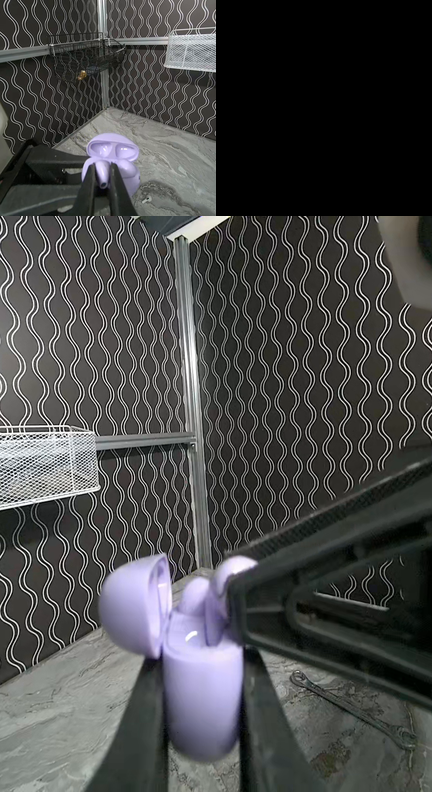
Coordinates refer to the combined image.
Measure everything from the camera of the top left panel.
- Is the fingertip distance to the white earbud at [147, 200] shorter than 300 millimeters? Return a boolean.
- False
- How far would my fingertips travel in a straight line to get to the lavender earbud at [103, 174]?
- Around 10 millimeters
